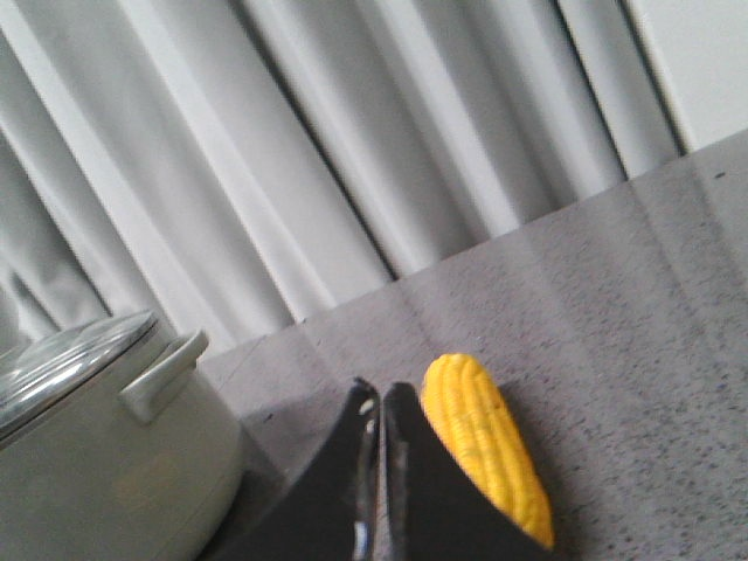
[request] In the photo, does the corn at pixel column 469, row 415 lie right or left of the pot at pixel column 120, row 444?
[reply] Right
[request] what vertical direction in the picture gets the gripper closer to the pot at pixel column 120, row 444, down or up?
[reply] Down
